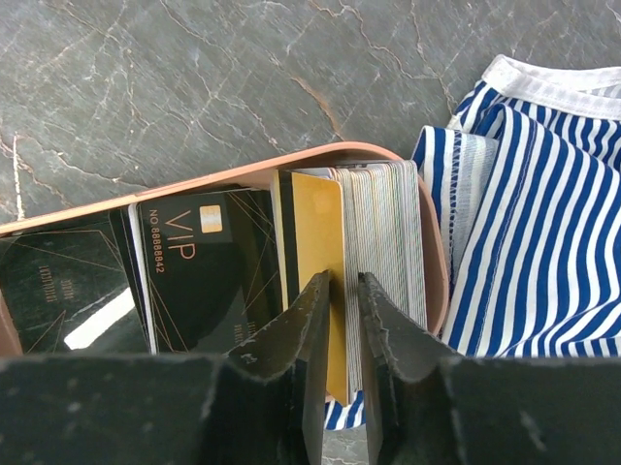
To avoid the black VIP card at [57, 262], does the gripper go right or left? right
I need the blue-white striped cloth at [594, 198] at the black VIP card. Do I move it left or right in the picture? left
